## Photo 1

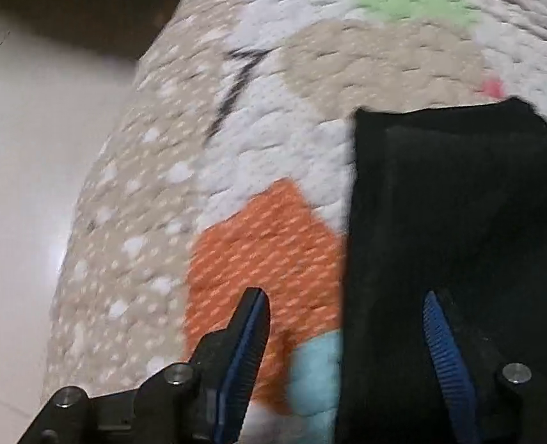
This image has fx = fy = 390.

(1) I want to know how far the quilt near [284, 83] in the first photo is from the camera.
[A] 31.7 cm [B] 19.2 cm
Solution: B
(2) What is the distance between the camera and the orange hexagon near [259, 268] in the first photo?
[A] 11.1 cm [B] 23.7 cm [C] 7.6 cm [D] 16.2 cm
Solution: D
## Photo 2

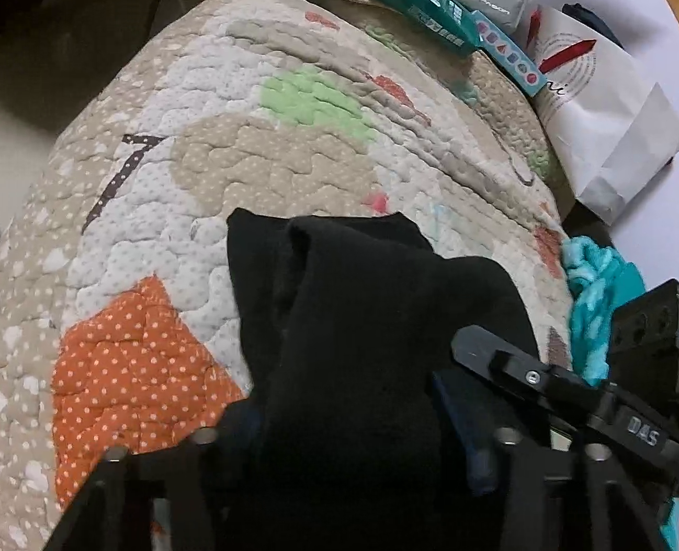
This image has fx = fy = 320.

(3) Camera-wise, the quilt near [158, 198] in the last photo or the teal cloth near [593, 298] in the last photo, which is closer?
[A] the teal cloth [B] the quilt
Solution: B
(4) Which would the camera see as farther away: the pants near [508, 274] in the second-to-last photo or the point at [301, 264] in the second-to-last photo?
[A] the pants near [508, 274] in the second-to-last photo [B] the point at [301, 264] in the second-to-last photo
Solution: B
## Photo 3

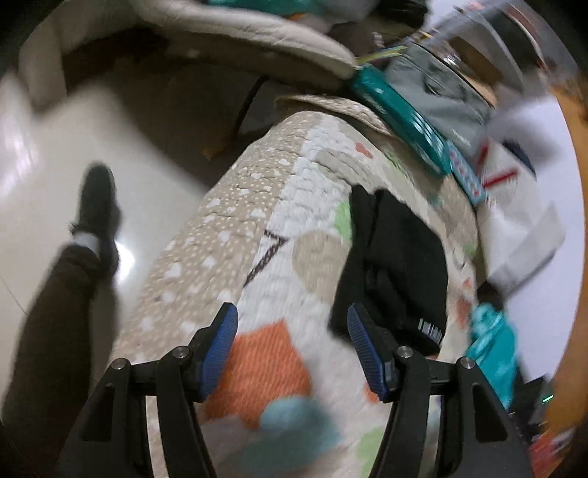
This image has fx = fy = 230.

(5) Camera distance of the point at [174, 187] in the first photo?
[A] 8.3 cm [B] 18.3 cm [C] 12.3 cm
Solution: B
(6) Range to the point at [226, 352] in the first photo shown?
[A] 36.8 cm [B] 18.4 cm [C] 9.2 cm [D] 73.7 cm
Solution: C
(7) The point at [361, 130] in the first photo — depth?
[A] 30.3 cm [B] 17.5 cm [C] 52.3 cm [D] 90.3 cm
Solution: B
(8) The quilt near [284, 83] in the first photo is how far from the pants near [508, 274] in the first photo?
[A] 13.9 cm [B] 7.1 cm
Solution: A
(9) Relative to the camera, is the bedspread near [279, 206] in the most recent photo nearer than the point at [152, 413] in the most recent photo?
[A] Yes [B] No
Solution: B
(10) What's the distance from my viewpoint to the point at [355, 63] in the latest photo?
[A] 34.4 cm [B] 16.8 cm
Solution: A
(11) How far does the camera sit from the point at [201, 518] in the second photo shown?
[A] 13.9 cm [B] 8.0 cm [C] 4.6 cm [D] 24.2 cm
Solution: C
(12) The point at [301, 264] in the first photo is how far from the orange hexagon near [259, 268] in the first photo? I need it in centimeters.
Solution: 1.8 cm
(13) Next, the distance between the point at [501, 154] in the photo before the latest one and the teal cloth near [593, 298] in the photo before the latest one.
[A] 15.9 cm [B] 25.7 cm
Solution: B
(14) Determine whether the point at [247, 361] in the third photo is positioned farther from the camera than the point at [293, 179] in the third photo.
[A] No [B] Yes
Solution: A
